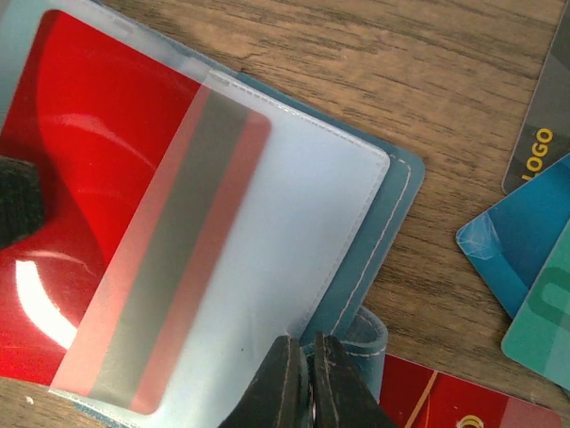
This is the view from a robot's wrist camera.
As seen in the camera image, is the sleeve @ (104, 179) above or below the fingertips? Above
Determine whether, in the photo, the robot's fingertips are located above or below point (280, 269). Below
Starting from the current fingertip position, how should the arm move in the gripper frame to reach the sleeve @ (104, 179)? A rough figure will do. Left by 5cm; up by 4cm; forward by 1cm
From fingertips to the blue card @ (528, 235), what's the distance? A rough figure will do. 7cm
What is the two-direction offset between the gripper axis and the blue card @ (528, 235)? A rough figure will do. Right by 6cm; up by 3cm
